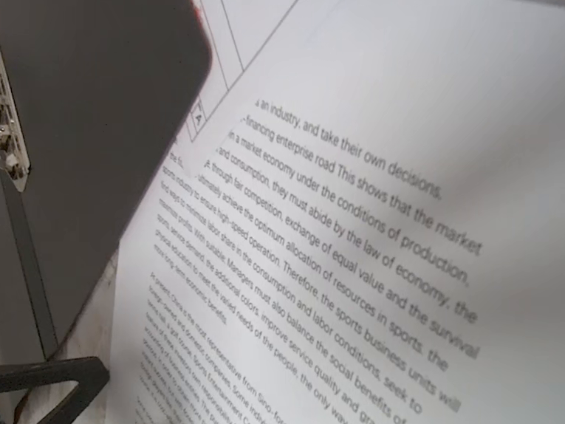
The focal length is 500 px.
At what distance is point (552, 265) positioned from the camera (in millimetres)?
84

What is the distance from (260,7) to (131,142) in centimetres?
9.7

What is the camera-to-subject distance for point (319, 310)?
0.132 metres

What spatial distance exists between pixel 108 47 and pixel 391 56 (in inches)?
6.31

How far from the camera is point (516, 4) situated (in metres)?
0.090

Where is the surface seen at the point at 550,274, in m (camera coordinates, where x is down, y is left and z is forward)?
(0.010, -0.048, 0.084)

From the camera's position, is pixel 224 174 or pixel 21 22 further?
pixel 21 22

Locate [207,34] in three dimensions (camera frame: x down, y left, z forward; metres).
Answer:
(-0.052, 0.023, 0.170)

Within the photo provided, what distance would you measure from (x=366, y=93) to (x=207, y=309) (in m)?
0.097

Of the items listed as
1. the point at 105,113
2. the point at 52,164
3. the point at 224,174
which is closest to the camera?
the point at 224,174

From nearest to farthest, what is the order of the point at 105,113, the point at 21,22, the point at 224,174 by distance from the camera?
the point at 224,174 → the point at 105,113 → the point at 21,22

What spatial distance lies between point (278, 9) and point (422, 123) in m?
0.058

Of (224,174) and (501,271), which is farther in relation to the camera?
(224,174)

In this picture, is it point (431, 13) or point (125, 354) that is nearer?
point (431, 13)

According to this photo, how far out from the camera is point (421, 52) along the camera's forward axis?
0.106 m

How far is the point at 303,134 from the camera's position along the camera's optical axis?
136 mm

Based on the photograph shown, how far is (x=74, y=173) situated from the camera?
0.277 meters

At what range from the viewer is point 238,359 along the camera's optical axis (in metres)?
0.165

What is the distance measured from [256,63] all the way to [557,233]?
97 millimetres

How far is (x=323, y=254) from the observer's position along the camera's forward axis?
13.1 cm

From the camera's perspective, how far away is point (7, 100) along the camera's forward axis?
36.7cm

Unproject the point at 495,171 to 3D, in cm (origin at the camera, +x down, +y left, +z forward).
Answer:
(-0.7, -4.1, 9.3)

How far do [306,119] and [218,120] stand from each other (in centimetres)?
4.2
